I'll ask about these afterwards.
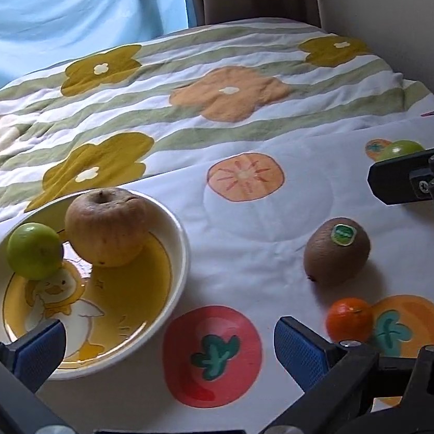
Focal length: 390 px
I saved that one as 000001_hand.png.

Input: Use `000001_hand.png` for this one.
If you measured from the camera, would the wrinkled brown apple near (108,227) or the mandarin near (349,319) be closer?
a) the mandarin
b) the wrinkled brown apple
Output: a
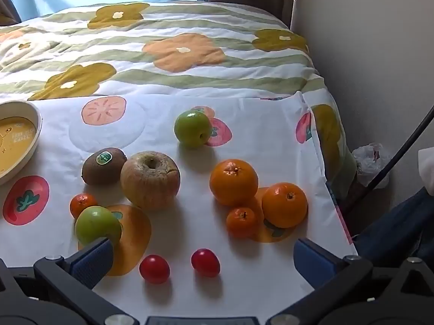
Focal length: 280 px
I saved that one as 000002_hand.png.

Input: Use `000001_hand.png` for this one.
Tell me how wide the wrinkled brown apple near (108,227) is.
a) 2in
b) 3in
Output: b
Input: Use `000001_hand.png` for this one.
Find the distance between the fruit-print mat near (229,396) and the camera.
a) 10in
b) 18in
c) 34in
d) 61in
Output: a
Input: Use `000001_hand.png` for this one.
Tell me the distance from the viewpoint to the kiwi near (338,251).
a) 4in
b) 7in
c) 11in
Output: c
